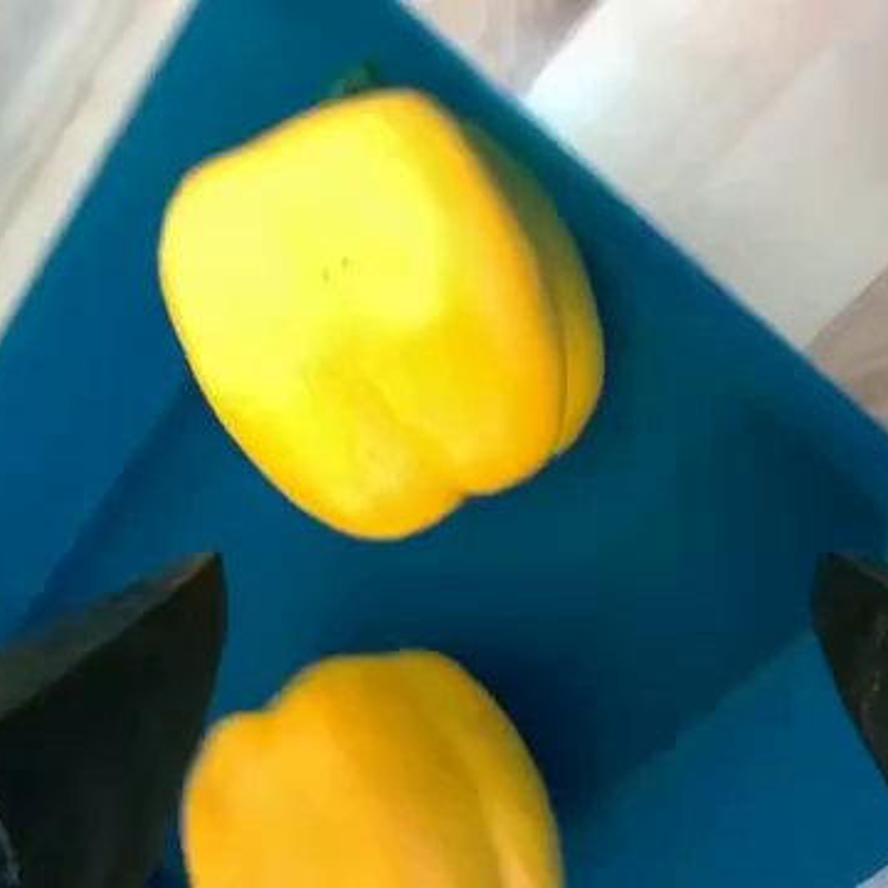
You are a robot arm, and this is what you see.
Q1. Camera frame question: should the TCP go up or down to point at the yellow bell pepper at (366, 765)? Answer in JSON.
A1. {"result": "down"}

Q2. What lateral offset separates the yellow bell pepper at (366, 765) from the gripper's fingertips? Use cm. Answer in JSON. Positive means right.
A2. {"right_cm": -2.8}

